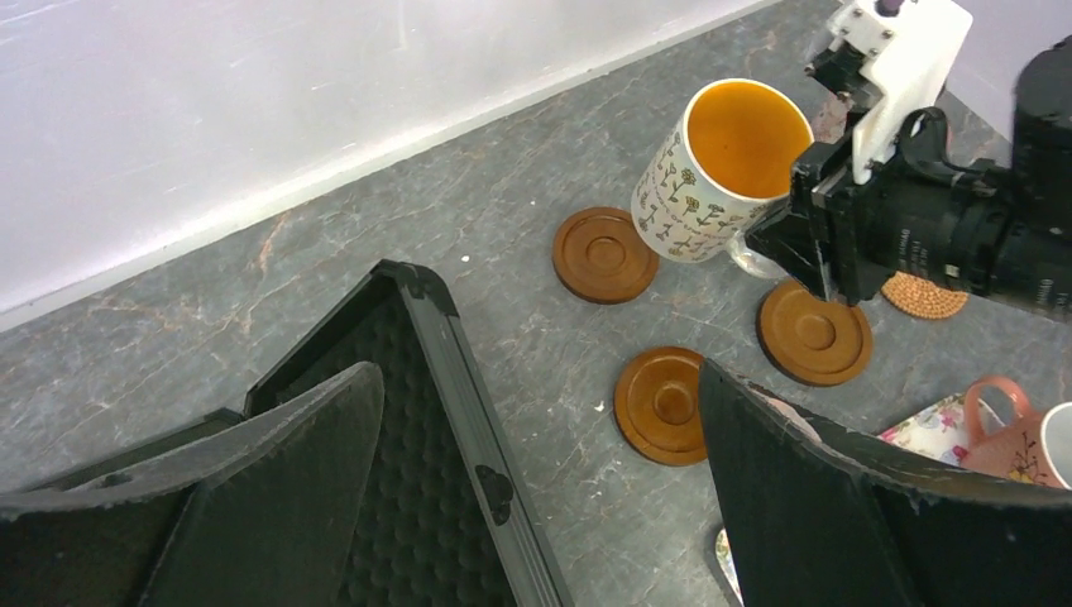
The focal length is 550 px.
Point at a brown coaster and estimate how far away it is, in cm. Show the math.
Position in the image: (604, 259)
Endpoints: (573, 216), (631, 299)
Apparent size = √((631 − 573)² + (299 − 216)²) = 101 px
Real size ≈ 10.9 cm
Depth = focal length × real size ÷ apparent size = 550 × 10.9 ÷ 101 = 59.4 cm
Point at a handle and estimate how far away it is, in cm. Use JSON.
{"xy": [999, 382], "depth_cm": 43.5}
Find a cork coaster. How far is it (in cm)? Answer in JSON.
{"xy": [928, 302], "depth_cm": 55.0}
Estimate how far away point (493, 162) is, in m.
0.62
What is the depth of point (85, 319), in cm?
52.7
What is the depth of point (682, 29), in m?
0.71
